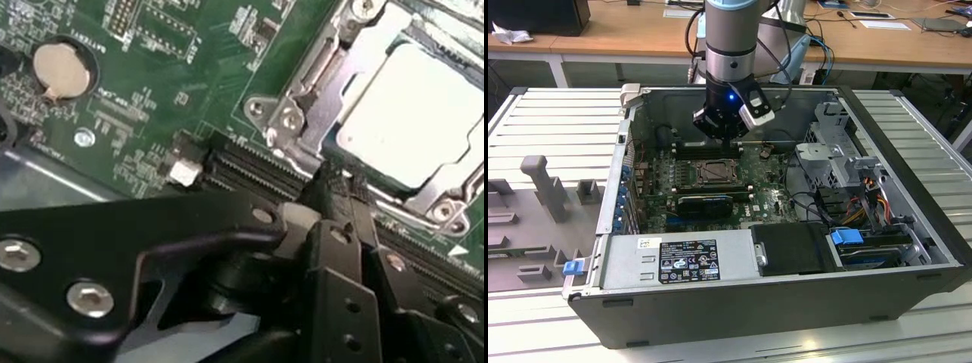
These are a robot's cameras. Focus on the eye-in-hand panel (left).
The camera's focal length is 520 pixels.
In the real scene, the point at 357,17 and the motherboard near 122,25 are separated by 80 mm, point to point.
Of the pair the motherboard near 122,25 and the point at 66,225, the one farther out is the motherboard near 122,25.
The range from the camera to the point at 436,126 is 176 mm.
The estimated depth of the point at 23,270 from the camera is 72 mm.
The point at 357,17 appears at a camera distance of 166 mm.
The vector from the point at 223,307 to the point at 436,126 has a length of 110 mm.
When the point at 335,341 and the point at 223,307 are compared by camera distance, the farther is the point at 223,307.
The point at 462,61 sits 167 mm from the camera.
